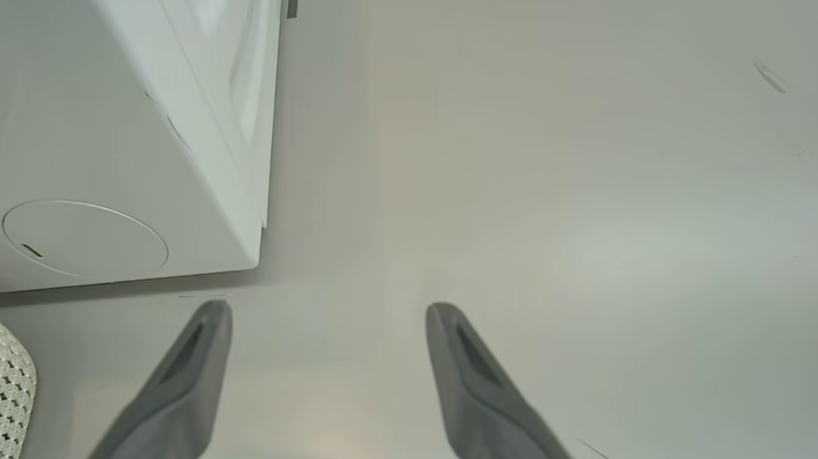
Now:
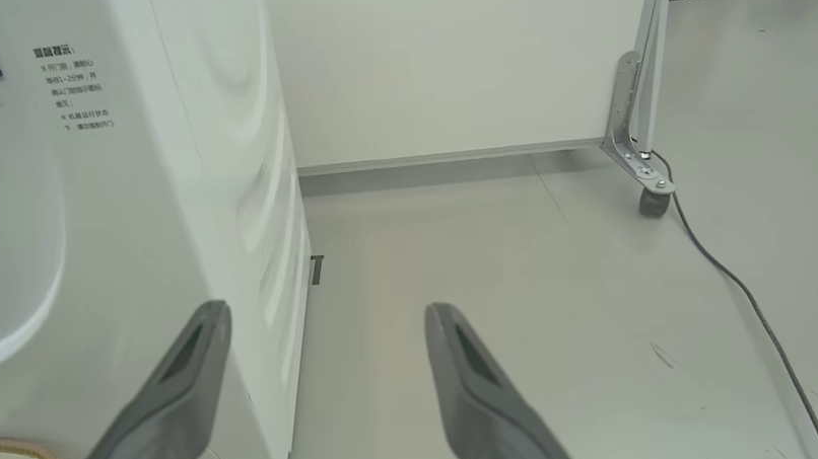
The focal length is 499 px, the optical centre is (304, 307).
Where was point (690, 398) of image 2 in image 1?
[811, 130]
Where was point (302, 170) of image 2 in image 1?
out of view
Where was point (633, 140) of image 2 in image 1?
out of view
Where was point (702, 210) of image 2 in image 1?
out of view
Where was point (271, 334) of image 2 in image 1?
[217, 45]
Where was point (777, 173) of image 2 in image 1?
out of view
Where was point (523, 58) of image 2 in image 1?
out of view
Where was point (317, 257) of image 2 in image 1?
out of view
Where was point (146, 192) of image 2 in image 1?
out of view
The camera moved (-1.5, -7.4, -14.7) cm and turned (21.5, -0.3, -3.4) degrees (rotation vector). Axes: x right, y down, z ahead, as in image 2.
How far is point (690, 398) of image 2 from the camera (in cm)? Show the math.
Match in image 1: (811, 130)
Lens distortion: too large to triangulate
Estimated depth ≈ 56.3 cm
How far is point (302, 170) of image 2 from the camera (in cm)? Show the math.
Match in image 1: out of view, so can't triangulate
Estimated depth ≈ 97.0 cm
